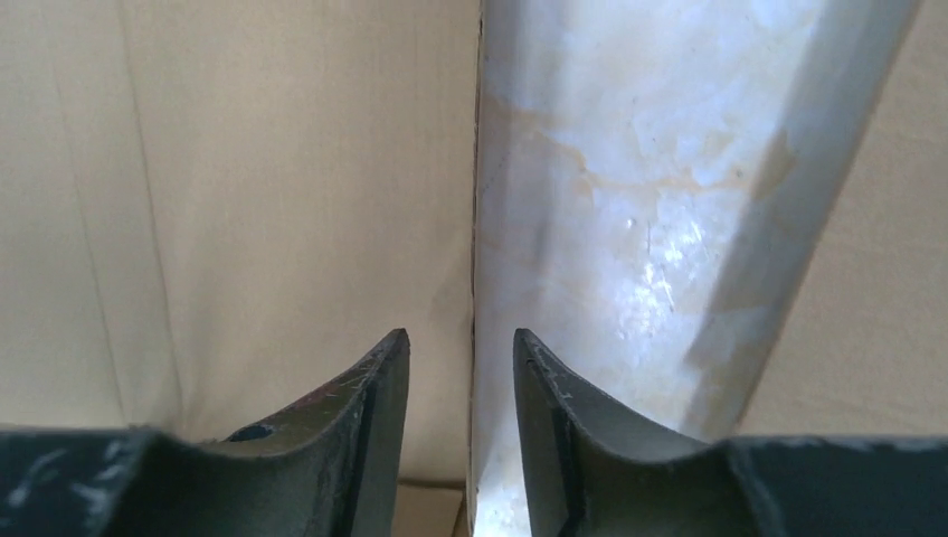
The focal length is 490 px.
- fingertip-to-cardboard at (854, 377) distance (inches): 4
